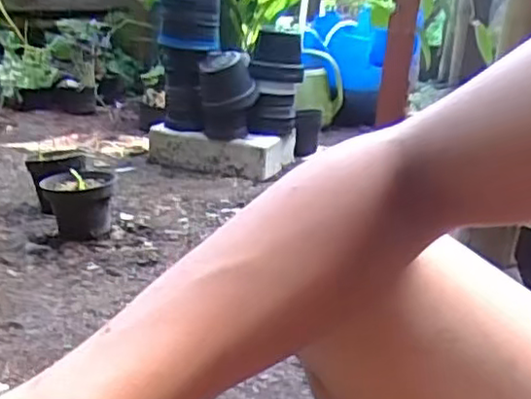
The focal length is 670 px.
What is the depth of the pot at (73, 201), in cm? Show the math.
Opposite edges: (39, 186), (114, 186)
Real size ~ 14.4 cm
Size in pixels = 114 - 39 = 75 px
Distance = focal length * real size / size in pixels = 670 * 14.4 / 75 = 128.6 cm
